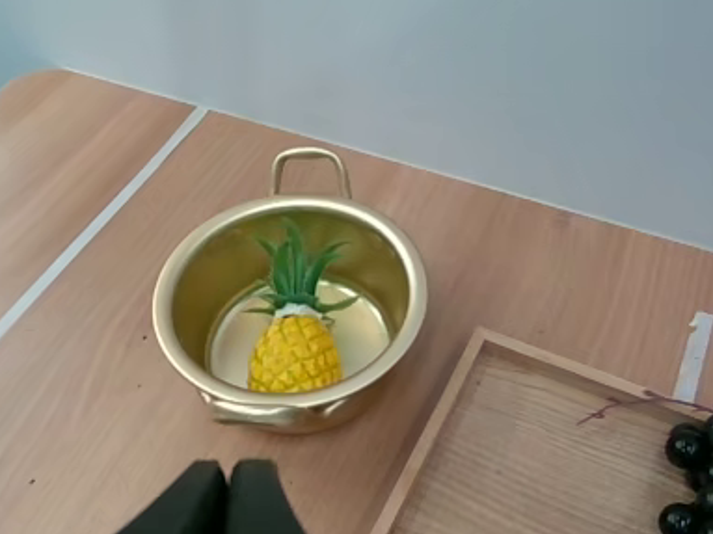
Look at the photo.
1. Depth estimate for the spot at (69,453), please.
Looks like 17.5 inches.
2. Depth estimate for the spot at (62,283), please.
Looks like 21.2 inches.
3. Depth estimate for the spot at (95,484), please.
Looks like 16.9 inches.
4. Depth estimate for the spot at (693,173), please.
Looks like 19.2 inches.
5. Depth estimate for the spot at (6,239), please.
Looks like 22.6 inches.
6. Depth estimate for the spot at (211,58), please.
Looks like 24.4 inches.
